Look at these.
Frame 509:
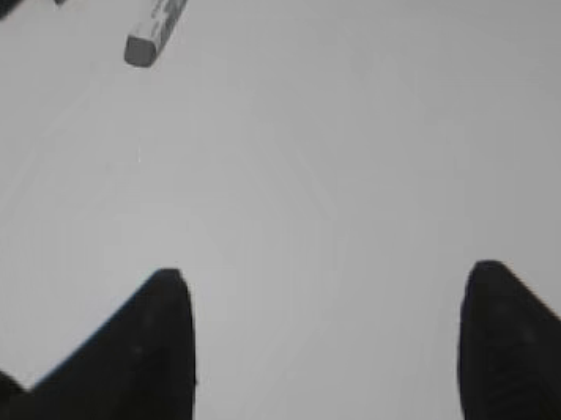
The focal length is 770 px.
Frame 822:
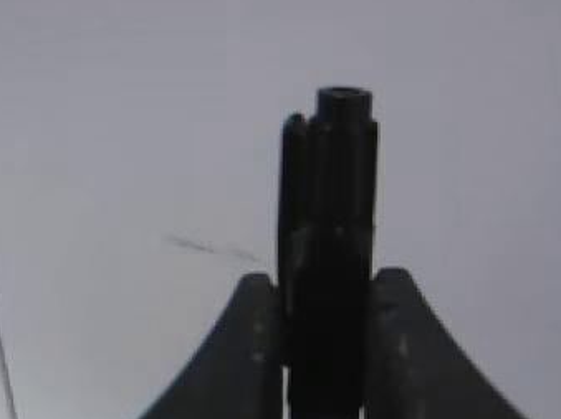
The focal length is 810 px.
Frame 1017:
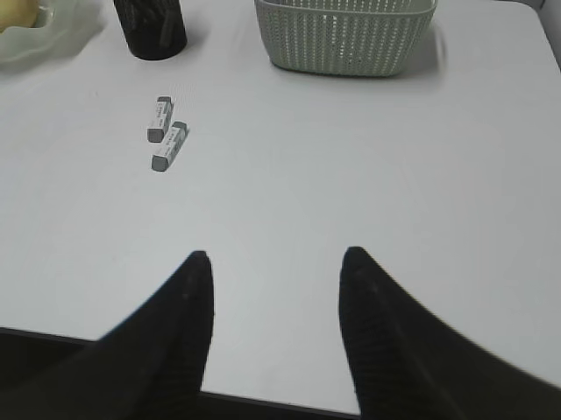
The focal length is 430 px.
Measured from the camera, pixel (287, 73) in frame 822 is twenty-eight centimetres away.
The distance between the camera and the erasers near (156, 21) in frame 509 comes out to forty-two centimetres.
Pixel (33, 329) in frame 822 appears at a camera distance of forty-two centimetres.
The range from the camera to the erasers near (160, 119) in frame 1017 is forty-five centimetres.
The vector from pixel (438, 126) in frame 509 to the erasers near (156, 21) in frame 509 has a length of sixteen centimetres.
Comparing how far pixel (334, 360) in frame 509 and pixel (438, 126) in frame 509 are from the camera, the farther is pixel (438, 126) in frame 509.
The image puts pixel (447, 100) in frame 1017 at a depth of forty-eight centimetres.
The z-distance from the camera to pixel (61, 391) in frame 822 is forty-three centimetres.
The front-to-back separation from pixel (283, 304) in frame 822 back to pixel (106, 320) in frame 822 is twenty-eight centimetres.
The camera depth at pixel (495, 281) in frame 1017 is thirty-five centimetres.
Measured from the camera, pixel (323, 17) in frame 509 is forty-three centimetres away.
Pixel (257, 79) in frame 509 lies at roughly forty-one centimetres from the camera.
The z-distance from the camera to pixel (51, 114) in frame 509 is forty centimetres.
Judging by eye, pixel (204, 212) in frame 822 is thirty-three centimetres from the camera.
